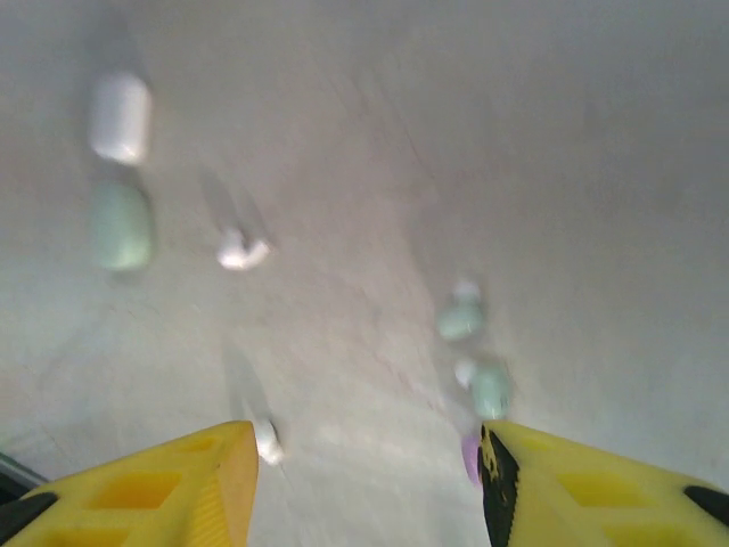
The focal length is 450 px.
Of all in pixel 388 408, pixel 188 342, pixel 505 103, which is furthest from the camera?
pixel 188 342

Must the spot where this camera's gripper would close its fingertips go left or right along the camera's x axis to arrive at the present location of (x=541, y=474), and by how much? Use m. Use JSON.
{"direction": "right", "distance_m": 0.026}

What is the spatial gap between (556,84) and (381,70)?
0.281ft

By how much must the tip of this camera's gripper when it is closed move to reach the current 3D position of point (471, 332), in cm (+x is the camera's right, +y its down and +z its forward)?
(4.9, -0.9, 10.9)

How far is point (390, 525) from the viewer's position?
0.22 meters

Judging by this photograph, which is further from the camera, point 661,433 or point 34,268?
point 34,268

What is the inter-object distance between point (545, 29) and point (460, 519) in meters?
0.22

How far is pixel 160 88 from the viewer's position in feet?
1.01

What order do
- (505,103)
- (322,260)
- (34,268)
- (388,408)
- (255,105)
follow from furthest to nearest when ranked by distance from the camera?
(34,268) → (255,105) → (322,260) → (388,408) → (505,103)

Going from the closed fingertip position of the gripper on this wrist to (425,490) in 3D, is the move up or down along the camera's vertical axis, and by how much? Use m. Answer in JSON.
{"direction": "down", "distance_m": 0.067}

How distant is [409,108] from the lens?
0.720 ft

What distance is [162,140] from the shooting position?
0.30 metres

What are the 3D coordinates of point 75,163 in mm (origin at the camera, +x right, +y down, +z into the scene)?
(-226, -89, 354)

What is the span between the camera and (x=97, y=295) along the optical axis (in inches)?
13.26

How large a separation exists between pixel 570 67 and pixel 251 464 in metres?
0.19

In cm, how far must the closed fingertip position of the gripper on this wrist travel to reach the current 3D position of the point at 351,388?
14.1

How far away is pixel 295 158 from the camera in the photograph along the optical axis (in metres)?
0.25

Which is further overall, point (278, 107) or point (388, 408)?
point (278, 107)

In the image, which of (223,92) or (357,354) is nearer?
(357,354)

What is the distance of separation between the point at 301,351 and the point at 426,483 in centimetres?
9.3

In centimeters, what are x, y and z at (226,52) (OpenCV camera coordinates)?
(-8.3, -13.9, 27.8)

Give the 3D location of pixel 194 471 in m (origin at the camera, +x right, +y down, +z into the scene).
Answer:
(-0.026, 0.031, 0.069)

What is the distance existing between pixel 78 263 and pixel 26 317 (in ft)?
0.29

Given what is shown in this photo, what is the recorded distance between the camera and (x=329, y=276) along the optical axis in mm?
239

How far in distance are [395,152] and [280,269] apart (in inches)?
3.59

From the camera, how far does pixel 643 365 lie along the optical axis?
0.562ft

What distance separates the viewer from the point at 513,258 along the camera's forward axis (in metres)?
0.20
